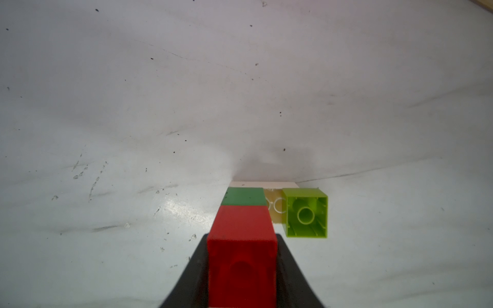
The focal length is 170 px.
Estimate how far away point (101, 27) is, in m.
0.17
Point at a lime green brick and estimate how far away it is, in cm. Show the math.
Position in the image: (305, 202)
Opposite edges: (281, 212), (327, 213)
Size in pixels = sqrt((327 - 281)**2 + (213 - 212)**2) = 46 px
Physical size ~ 3.5 cm
Depth = focal length * physical size / size in pixels = 170 * 3.5 / 46 = 12.9 cm
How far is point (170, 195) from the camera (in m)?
0.18
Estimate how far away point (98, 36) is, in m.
0.17
